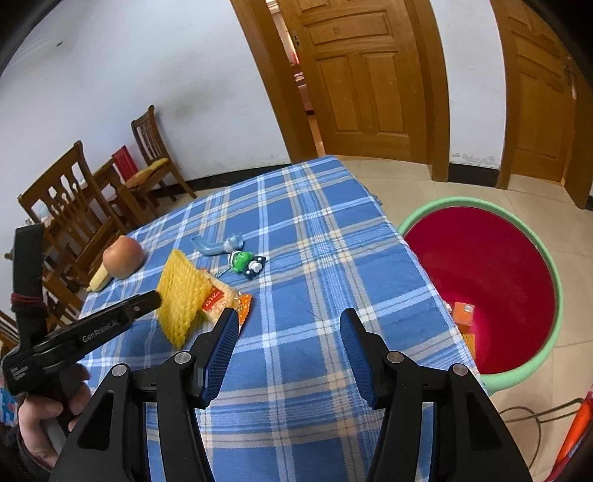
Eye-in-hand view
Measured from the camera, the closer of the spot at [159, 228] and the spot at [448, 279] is the spot at [448, 279].
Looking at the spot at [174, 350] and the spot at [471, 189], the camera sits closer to the spot at [174, 350].
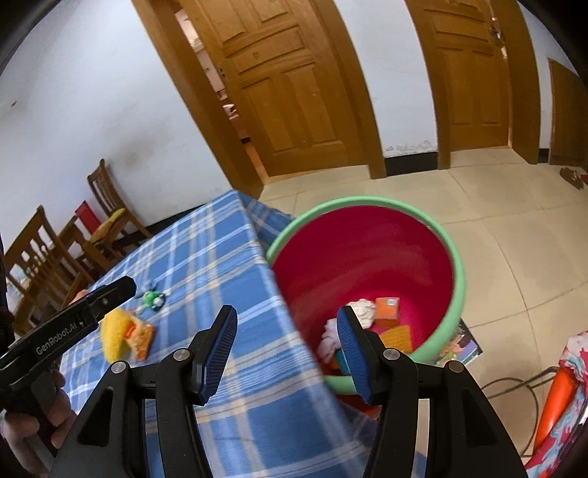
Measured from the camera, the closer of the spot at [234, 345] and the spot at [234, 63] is the spot at [234, 345].
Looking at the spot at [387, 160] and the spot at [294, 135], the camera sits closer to the spot at [387, 160].
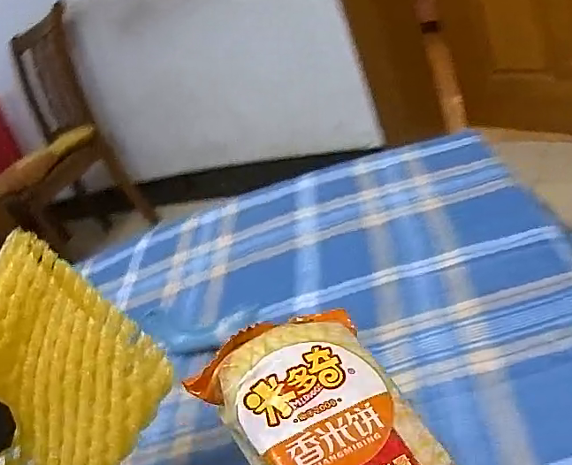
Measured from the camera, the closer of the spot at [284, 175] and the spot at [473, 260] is the spot at [473, 260].
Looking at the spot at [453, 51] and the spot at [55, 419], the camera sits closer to the spot at [55, 419].
